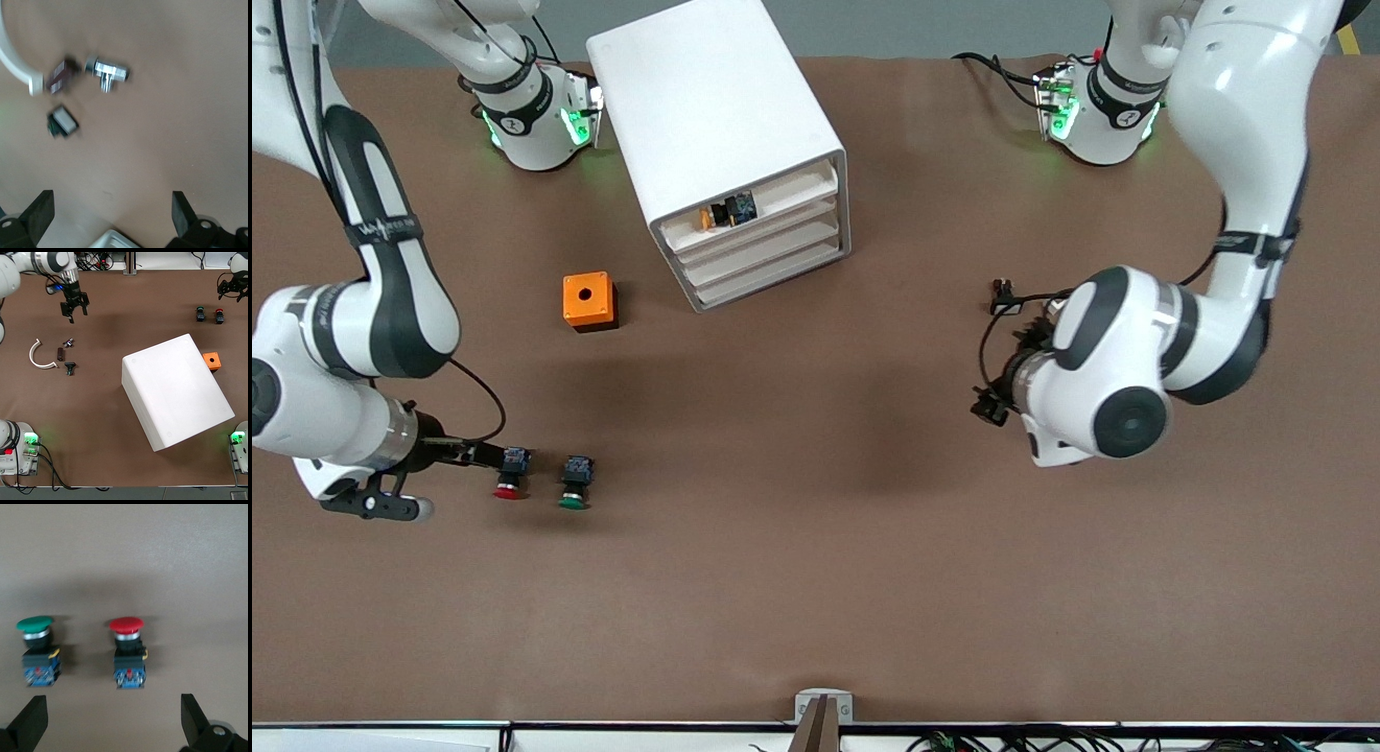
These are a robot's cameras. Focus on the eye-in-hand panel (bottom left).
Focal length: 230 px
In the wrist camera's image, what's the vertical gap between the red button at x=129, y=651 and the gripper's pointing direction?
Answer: up 9 millimetres
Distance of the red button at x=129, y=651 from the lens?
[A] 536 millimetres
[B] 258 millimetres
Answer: B
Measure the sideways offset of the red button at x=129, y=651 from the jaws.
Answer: right 12 millimetres
